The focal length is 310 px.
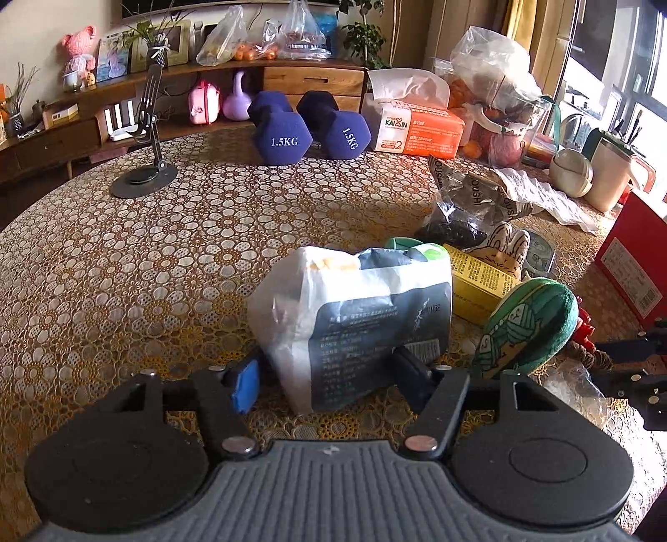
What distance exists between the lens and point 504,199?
22.2cm

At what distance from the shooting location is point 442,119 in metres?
0.37

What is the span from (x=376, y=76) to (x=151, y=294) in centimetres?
38.5

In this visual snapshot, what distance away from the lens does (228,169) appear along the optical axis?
32.8cm

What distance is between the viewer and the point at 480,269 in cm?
19.7

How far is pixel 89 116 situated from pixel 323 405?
1.70m

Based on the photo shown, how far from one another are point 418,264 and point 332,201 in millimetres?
173

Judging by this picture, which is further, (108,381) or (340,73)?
(340,73)

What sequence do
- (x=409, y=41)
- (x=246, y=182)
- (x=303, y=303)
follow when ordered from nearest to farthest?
(x=303, y=303), (x=246, y=182), (x=409, y=41)

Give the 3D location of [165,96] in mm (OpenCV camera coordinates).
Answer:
(-911, -999, 1340)

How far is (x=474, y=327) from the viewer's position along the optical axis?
200 millimetres

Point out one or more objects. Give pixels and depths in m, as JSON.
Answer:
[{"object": "white-and-grey packet", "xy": [358, 321], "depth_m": 0.124}, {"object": "round table", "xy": [104, 259], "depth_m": 0.208}]

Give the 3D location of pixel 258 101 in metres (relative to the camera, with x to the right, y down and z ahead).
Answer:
(-0.103, -0.251, 0.389)

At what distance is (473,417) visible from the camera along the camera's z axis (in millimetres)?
147

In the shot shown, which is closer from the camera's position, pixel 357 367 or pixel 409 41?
pixel 357 367

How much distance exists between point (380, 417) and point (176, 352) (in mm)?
120

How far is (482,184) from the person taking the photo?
0.767ft

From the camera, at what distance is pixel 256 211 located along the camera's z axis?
0.891 feet
